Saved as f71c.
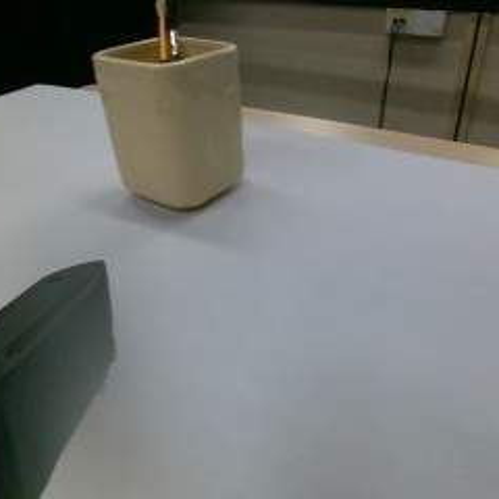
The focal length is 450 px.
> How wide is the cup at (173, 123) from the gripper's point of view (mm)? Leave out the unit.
97
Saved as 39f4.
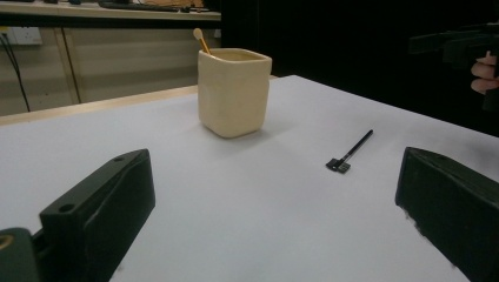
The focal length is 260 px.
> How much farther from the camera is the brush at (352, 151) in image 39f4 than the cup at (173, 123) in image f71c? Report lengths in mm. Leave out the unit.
57
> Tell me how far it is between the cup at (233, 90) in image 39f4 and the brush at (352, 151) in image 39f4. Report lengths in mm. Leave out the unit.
188
